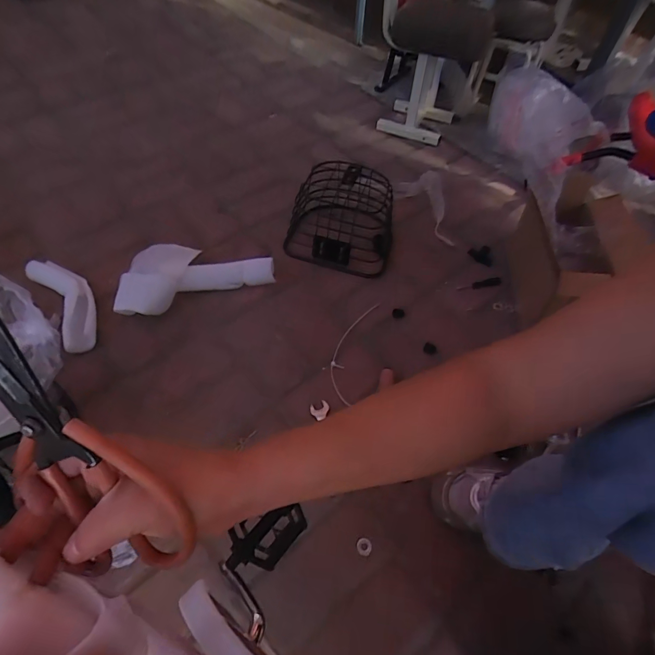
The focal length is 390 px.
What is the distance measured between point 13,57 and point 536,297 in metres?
1.695

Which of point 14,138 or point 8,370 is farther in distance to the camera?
point 14,138

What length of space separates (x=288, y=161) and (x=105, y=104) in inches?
24.70

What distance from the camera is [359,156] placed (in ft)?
3.698

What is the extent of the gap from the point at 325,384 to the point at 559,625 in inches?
18.55

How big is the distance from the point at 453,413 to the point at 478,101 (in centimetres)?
121.6

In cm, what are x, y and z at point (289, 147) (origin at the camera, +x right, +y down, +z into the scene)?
(-10.1, -48.3, 104.0)

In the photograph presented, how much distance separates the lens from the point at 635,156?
2.567ft

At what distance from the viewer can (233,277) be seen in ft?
2.685

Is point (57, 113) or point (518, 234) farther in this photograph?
point (57, 113)

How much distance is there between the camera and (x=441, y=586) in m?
0.543

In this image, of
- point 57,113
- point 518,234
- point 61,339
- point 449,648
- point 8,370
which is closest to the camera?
point 8,370

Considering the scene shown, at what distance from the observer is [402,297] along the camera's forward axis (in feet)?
2.672

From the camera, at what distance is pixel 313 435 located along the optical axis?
0.912 ft

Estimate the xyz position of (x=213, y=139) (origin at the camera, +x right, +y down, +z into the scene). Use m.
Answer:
(-0.280, -0.464, 0.957)

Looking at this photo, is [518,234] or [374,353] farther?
[518,234]

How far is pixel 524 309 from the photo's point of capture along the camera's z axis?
2.631 feet

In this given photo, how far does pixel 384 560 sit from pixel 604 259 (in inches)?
24.21

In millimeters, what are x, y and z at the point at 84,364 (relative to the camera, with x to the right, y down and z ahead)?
(-453, 69, 724)

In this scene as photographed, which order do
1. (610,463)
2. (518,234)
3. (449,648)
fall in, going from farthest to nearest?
(518,234) > (449,648) > (610,463)

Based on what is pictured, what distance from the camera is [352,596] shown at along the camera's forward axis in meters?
0.537

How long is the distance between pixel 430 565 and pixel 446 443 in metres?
0.373

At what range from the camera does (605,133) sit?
2.829ft
